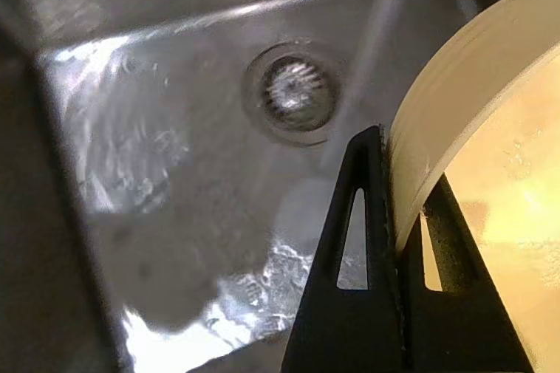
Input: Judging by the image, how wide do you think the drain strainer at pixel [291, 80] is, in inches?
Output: Roughly 3.9 in.
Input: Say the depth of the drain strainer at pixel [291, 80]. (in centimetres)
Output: Close to 51.3 cm.
